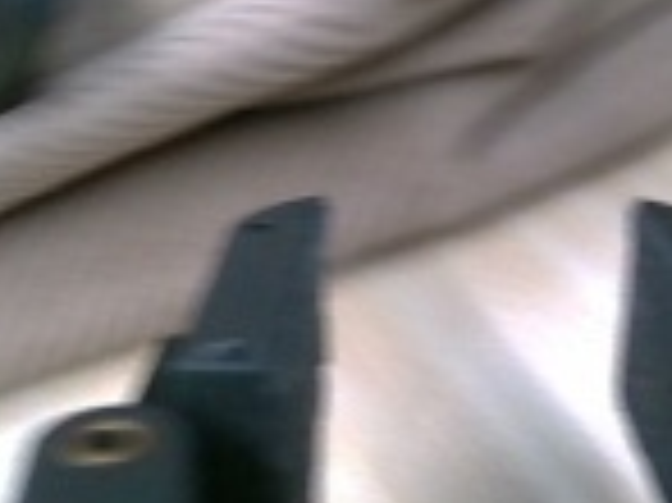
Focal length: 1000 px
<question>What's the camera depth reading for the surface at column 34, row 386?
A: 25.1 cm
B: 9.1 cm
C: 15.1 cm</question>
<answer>C</answer>
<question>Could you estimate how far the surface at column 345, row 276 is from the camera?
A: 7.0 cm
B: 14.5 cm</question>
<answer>B</answer>
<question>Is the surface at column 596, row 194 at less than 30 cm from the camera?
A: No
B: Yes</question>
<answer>B</answer>
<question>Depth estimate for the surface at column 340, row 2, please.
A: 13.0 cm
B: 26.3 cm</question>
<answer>A</answer>
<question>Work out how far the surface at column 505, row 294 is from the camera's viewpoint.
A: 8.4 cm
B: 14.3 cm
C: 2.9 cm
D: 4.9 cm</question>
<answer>B</answer>
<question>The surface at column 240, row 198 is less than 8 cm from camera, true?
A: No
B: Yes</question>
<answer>A</answer>
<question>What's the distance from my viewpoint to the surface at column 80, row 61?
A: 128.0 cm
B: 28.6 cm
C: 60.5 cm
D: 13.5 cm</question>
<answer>D</answer>
